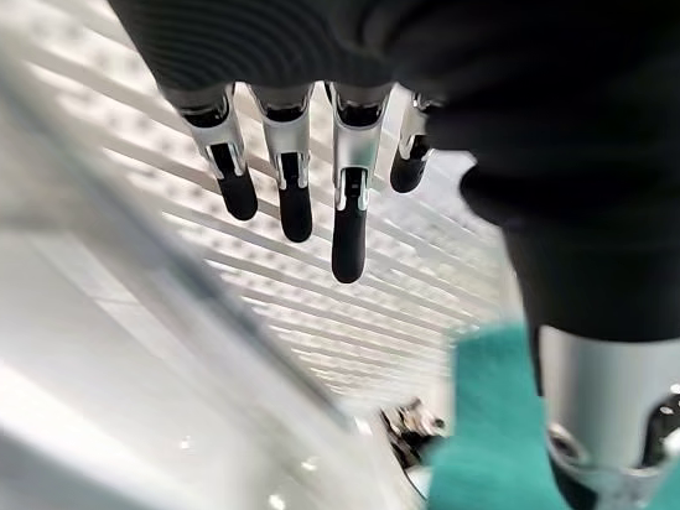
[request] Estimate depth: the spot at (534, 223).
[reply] 2.5 in
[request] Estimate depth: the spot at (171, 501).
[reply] 6.3 in
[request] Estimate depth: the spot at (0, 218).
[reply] 4.5 in
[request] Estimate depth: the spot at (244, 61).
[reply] 3.0 in
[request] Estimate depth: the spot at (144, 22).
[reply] 2.8 in
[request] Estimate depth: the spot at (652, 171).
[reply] 2.1 in
